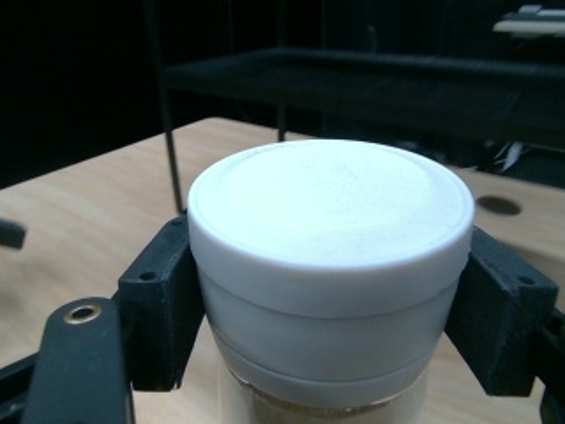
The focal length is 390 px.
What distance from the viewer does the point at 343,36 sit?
61.82 inches

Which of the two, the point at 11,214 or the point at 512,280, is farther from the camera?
the point at 11,214

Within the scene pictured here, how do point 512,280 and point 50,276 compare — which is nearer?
point 512,280

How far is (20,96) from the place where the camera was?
36.68 inches

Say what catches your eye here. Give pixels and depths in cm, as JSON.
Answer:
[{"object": "white lid", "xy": [331, 212], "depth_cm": 7.3}]

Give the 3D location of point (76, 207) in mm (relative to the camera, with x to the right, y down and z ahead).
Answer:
(-222, -5, 415)

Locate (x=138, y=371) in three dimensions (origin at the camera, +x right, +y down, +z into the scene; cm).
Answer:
(-2.8, 3.2, 7.6)

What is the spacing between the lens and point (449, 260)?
0.067 meters

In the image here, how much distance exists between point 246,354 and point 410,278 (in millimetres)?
35

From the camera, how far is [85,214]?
399mm

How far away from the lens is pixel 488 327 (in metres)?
0.076

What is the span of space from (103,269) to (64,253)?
0.167 ft

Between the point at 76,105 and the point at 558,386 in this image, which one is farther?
the point at 76,105

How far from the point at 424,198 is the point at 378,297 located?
0.082 ft

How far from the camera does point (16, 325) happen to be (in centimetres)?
26.8

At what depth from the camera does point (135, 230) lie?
370 mm

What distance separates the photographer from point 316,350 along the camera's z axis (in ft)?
0.225

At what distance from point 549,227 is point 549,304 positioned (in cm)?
35.2
